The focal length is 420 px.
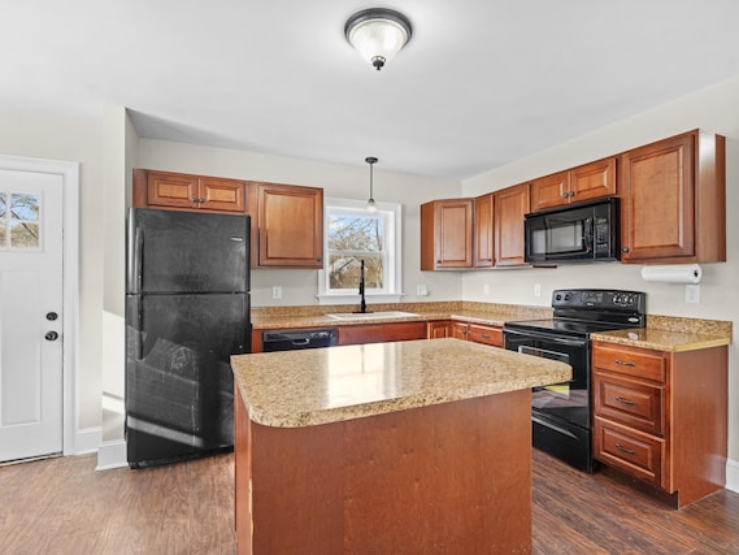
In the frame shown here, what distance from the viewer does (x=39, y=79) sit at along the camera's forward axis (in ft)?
8.30

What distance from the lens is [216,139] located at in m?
3.49

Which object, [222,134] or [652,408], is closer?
[652,408]

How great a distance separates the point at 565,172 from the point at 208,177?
2782 mm

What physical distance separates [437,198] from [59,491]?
4.02 m

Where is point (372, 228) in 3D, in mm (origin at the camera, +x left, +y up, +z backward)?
(-34, 524, -4408)

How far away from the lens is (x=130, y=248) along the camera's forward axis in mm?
2864

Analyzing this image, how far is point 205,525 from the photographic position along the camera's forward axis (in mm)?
2163

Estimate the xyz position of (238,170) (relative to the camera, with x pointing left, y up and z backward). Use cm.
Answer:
(117, 96, -379)

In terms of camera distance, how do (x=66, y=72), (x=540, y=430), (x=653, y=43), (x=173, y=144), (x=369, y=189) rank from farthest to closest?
(x=369, y=189), (x=173, y=144), (x=540, y=430), (x=66, y=72), (x=653, y=43)

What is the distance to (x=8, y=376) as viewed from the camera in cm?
299

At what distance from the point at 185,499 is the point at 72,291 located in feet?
5.71

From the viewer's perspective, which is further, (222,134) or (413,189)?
(413,189)

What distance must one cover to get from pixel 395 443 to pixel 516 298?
3.03m

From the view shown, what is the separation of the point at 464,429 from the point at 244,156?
128 inches

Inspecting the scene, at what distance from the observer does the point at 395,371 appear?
1443 mm

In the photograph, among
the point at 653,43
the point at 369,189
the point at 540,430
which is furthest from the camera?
the point at 369,189

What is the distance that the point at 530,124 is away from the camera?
3088mm

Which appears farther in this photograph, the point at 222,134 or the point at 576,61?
the point at 222,134

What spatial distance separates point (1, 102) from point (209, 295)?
1.83 m

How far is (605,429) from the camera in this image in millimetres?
2502

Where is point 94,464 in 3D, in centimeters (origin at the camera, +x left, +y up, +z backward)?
(188, -128, -293)

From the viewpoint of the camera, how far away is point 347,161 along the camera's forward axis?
409 centimetres
